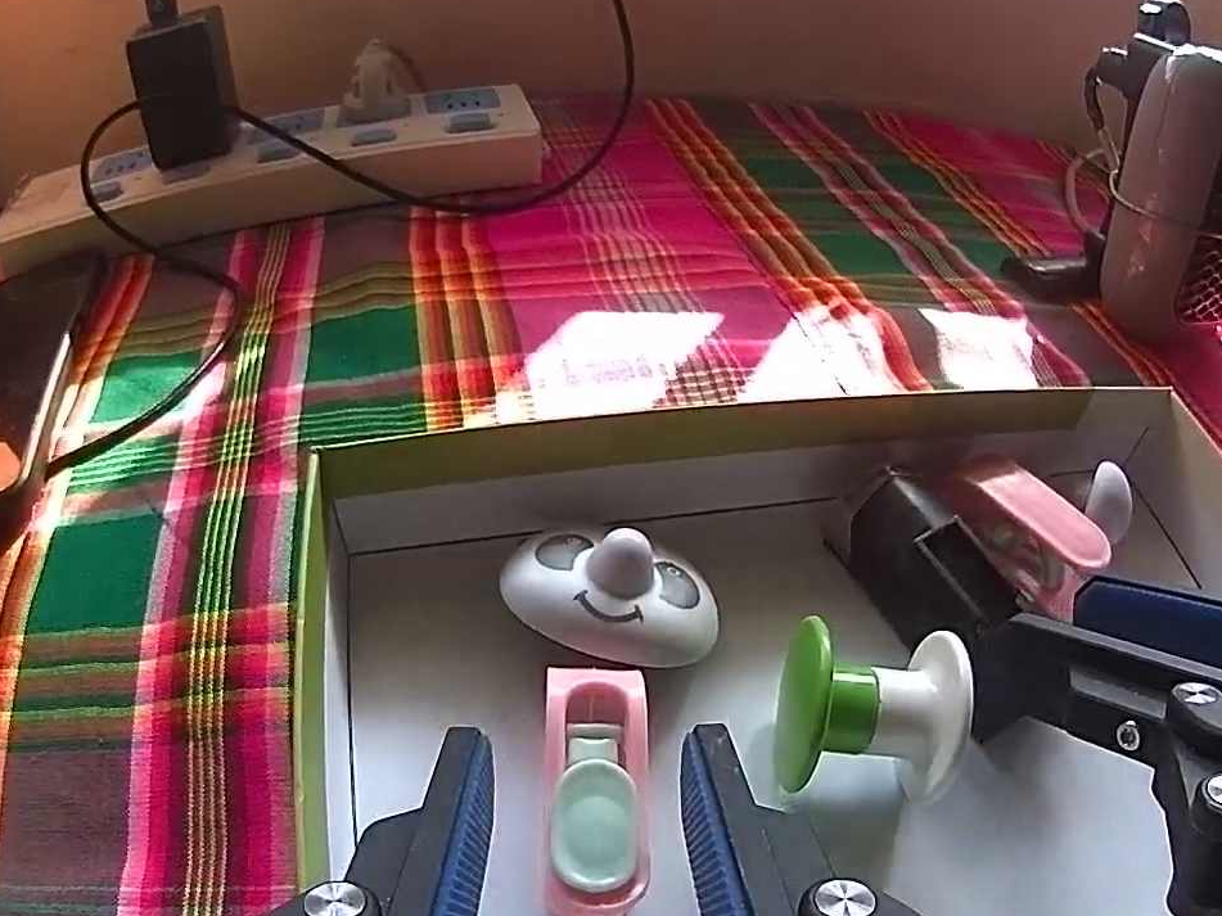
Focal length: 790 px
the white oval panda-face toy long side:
4.4 cm
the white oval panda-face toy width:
2.5 cm
